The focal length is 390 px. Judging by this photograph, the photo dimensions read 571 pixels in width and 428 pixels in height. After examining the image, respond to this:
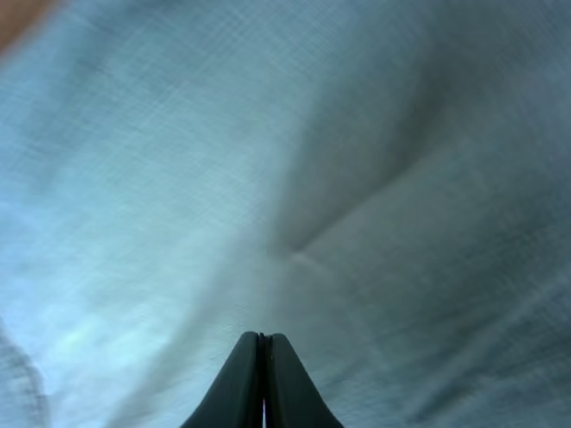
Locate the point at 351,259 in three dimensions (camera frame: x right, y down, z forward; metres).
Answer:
(0.025, 0.017, 0.148)

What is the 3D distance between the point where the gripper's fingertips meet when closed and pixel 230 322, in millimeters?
83

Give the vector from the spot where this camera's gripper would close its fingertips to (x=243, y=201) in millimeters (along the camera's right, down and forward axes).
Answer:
(-11, -39, 54)

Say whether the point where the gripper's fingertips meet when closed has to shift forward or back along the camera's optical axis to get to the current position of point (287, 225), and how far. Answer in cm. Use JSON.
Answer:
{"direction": "forward", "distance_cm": 5.4}

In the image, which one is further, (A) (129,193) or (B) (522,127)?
(A) (129,193)

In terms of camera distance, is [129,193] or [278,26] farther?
[129,193]

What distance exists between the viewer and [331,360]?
169mm

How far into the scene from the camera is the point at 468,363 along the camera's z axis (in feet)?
0.503

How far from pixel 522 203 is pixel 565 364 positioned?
0.065m

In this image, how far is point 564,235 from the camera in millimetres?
127

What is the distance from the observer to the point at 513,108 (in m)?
0.116

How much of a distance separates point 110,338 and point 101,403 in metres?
0.042

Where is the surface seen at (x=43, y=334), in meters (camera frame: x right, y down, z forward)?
(-0.134, 0.067, 0.205)

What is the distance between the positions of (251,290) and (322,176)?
0.060 m

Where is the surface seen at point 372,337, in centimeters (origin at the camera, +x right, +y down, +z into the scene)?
(3.5, 5.0, 15.9)

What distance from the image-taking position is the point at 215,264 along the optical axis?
6.44 inches

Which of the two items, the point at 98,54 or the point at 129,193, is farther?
the point at 129,193

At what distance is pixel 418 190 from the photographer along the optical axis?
13.2 cm

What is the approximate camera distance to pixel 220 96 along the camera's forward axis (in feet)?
0.443

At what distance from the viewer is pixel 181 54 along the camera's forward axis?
0.434 ft

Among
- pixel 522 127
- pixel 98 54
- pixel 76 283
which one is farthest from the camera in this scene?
pixel 76 283

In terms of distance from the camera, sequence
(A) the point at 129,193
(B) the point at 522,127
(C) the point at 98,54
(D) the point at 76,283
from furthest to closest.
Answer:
(D) the point at 76,283
(A) the point at 129,193
(C) the point at 98,54
(B) the point at 522,127

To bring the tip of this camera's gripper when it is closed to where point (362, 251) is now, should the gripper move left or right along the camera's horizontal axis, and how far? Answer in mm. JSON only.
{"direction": "right", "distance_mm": 34}

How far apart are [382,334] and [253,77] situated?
0.362 feet

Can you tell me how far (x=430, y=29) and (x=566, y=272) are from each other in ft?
0.296

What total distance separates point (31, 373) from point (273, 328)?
0.152 m

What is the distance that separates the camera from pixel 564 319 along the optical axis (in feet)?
0.451
